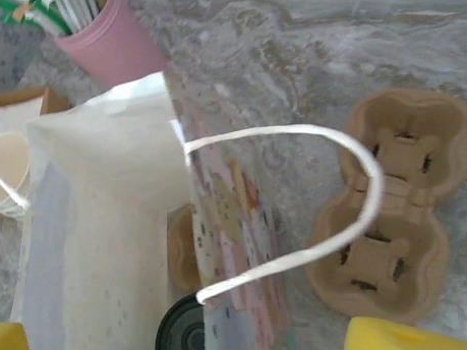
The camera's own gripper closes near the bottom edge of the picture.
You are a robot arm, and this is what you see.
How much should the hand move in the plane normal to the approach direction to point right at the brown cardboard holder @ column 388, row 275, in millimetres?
You'd move 187mm right and 152mm down.

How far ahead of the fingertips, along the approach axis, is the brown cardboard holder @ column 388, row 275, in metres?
That'd be 0.221m.

